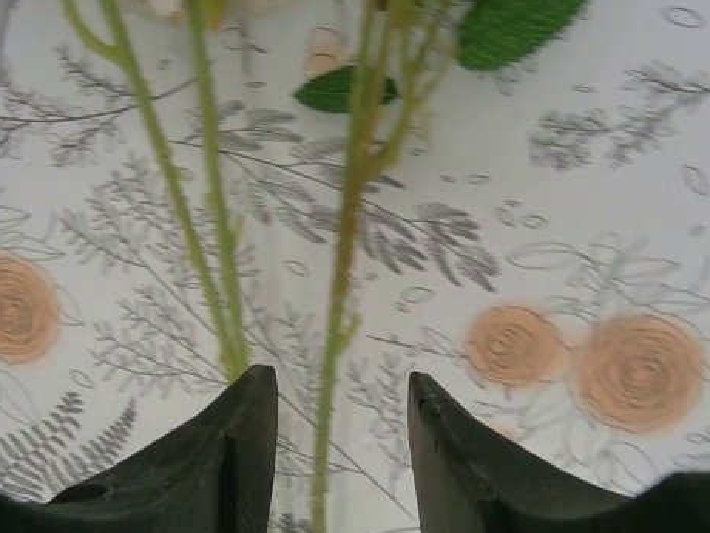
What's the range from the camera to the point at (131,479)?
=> ~3.1 inches
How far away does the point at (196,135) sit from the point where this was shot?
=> ~7.7 inches
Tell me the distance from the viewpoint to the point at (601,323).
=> ~7.6 inches
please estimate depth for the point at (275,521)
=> ~8.5 inches
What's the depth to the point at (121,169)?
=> ~7.9 inches
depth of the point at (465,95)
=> ~7.3 inches
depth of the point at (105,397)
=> ~8.4 inches
